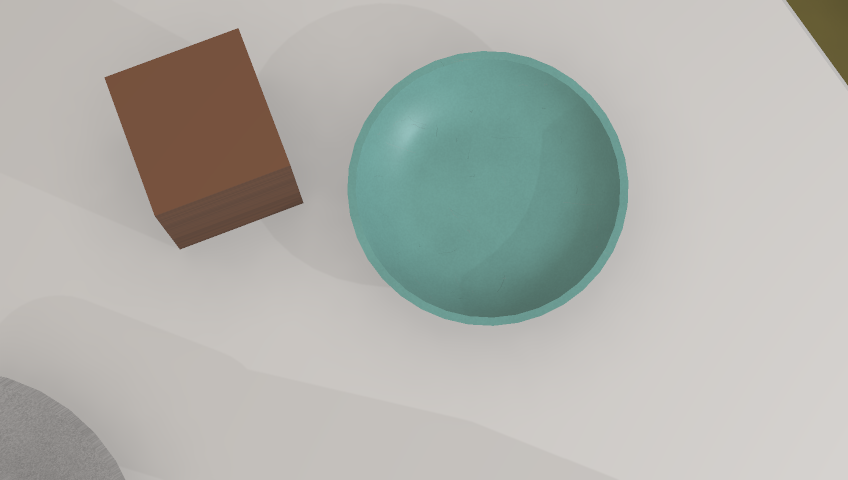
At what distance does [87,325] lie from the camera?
2.251 feet

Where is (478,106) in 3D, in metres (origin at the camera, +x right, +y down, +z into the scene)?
(0.020, -0.050, 0.694)

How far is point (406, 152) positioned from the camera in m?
0.69

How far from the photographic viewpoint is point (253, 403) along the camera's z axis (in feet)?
2.23

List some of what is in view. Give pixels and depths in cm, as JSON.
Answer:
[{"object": "bowl", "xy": [487, 188], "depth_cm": 69.0}]

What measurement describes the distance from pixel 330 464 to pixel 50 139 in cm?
16.1

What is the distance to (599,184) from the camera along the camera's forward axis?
0.68m

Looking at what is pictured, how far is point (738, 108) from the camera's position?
27.53 inches

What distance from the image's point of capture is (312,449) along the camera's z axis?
67.7 centimetres

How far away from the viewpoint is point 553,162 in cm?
69.2

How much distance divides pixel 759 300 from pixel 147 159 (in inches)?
9.01

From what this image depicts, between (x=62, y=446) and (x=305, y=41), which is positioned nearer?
(x=62, y=446)

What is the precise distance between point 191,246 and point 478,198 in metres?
0.11

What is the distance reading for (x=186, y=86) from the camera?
63.8cm

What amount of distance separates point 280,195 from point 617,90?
0.13 meters

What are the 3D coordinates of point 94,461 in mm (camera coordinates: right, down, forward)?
(-116, 78, 659)
